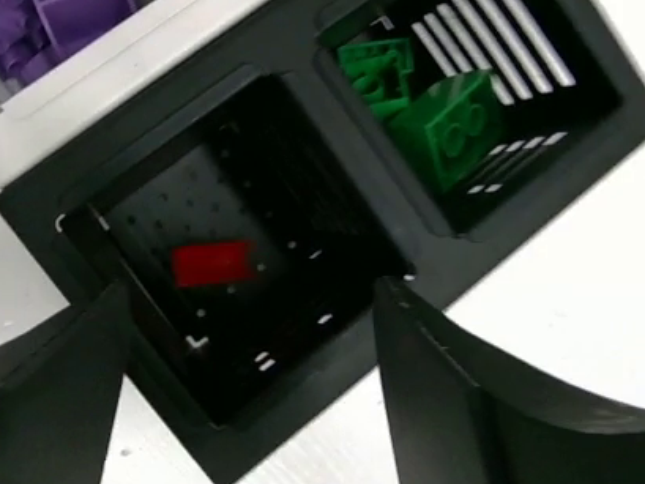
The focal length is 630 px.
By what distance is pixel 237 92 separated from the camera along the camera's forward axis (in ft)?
0.580

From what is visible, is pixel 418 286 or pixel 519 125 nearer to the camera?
pixel 418 286

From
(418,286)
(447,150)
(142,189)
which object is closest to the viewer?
(418,286)

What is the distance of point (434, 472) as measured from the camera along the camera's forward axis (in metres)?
0.099

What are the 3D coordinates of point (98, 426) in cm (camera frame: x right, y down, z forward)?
(-4.4, 3.6, 12.1)

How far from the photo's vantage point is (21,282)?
0.930 ft

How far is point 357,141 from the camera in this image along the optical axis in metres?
0.186

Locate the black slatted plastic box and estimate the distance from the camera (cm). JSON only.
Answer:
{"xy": [238, 67], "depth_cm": 17.7}

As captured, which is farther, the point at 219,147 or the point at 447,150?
the point at 219,147

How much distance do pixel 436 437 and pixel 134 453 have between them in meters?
0.241

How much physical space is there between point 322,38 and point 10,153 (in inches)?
3.85

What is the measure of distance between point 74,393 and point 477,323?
0.268 meters

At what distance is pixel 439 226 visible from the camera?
0.194 metres

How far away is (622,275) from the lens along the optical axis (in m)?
0.365

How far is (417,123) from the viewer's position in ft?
0.794

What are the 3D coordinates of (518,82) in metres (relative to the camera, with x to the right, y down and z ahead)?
(0.077, -0.063, 0.248)

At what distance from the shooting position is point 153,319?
21.7 centimetres

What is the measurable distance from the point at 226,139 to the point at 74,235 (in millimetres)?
120

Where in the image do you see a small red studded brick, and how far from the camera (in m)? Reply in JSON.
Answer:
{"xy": [212, 265], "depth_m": 0.280}
